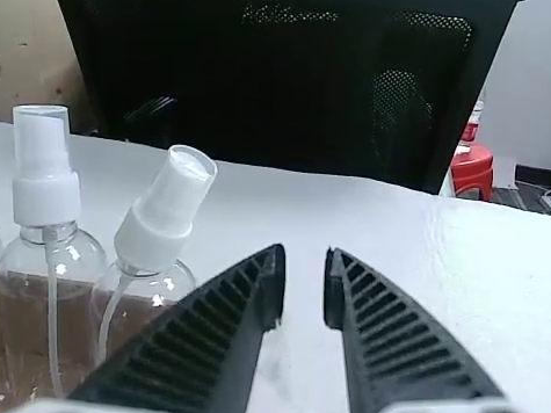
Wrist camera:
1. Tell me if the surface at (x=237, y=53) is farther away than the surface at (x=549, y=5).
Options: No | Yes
No
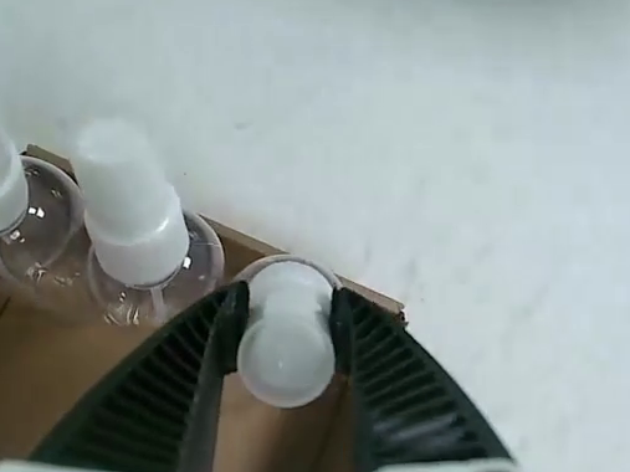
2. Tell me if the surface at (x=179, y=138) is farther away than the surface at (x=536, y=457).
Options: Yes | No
Yes
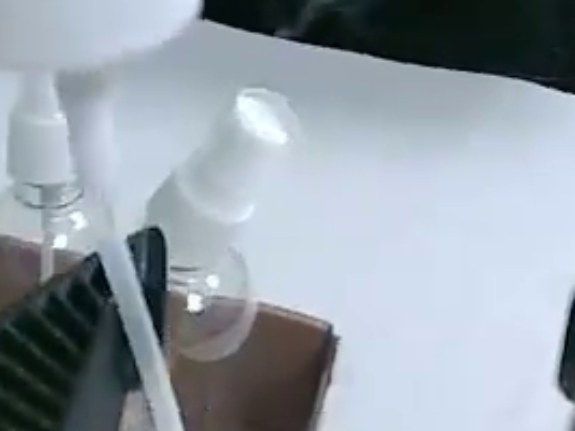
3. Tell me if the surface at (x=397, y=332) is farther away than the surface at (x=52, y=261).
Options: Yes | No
Yes
